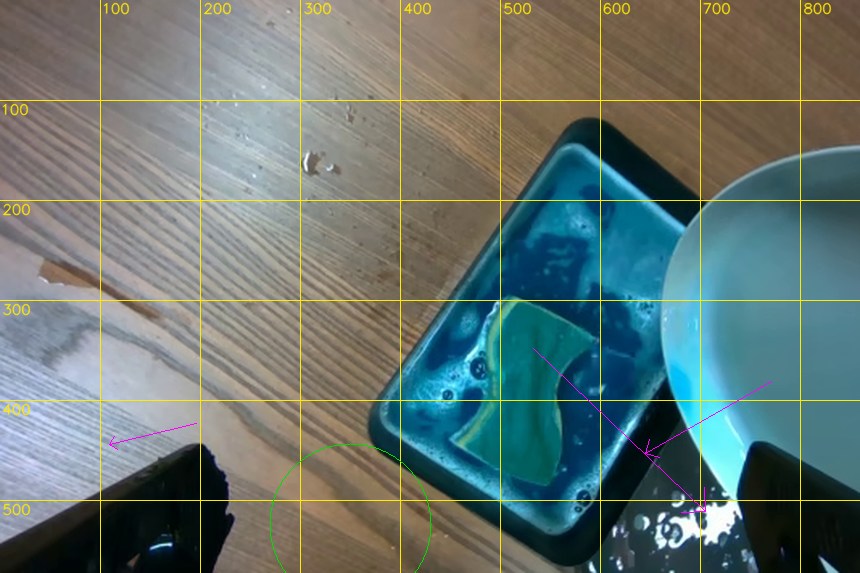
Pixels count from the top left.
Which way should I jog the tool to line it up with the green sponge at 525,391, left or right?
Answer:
Right
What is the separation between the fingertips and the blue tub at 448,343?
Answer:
27.9 centimetres
